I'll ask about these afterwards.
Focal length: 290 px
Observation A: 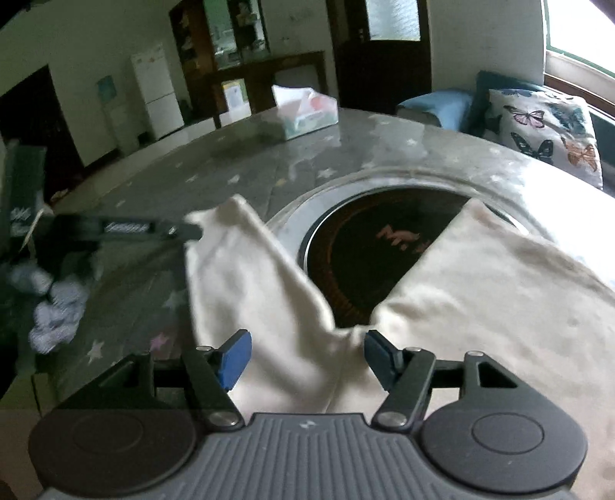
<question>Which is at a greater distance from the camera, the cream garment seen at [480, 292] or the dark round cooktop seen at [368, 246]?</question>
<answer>The dark round cooktop lies farther out.</answer>
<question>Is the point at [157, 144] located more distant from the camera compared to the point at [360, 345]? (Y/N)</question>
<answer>Y</answer>
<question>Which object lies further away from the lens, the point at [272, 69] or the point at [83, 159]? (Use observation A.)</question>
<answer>I think the point at [83, 159].</answer>
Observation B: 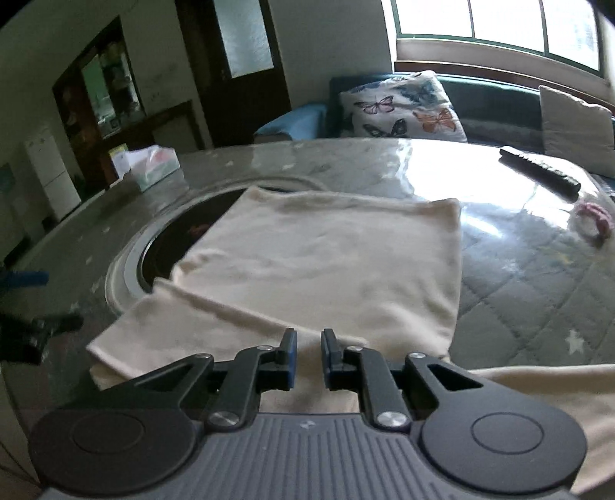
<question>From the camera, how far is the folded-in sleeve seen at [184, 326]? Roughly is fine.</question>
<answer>Approximately 22 centimeters.</answer>
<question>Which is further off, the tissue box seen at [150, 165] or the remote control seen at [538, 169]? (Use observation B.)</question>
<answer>That's the tissue box.</answer>
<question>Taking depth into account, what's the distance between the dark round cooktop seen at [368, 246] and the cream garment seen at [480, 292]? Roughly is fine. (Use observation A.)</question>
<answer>Around 11 centimeters, point to point.</answer>
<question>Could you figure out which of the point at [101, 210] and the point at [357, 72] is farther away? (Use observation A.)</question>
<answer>The point at [357, 72] is deeper.</answer>
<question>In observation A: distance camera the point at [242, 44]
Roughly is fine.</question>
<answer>Roughly 251 centimeters from the viewpoint.</answer>
